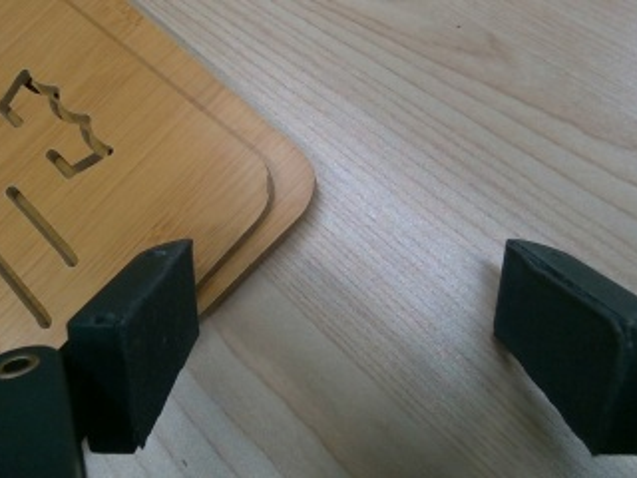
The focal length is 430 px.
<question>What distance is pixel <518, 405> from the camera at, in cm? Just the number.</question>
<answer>9.9</answer>
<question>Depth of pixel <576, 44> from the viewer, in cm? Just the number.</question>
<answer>12.3</answer>
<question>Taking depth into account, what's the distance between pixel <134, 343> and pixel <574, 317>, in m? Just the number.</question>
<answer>0.068</answer>
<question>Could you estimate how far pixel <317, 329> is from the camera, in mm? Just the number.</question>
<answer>109</answer>
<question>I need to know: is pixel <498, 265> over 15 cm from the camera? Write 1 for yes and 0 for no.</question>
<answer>0</answer>
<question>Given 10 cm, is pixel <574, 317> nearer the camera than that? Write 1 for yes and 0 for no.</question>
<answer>1</answer>
